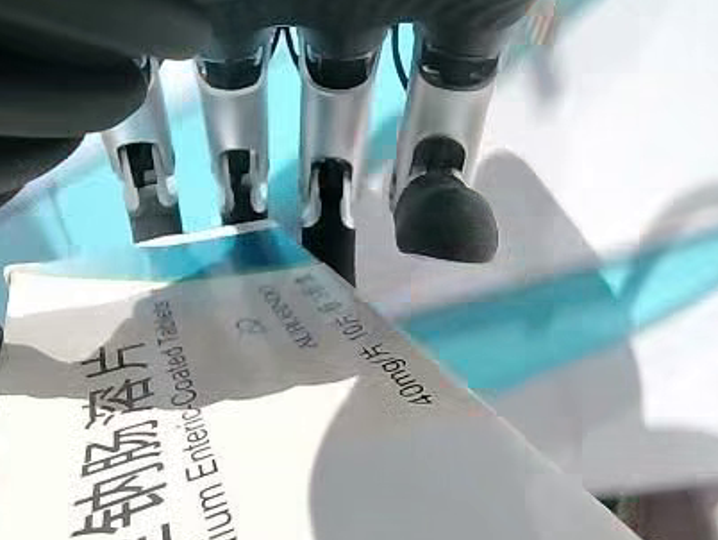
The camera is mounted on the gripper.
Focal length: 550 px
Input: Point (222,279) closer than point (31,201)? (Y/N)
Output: Y
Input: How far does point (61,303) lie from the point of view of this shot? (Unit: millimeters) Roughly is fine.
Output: Approximately 90 millimeters
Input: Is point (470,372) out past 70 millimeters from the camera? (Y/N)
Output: Y
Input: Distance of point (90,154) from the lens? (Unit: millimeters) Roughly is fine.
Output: Approximately 191 millimeters
